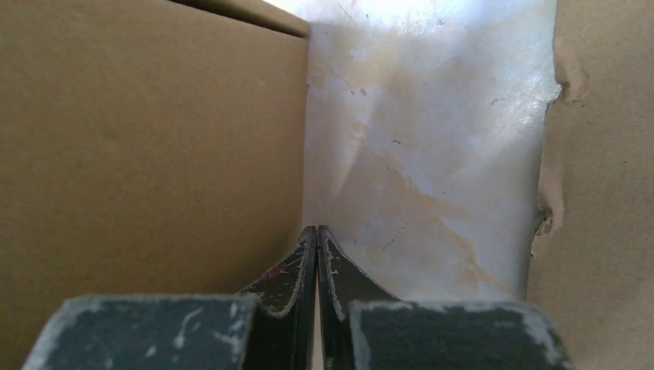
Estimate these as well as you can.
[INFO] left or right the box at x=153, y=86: left
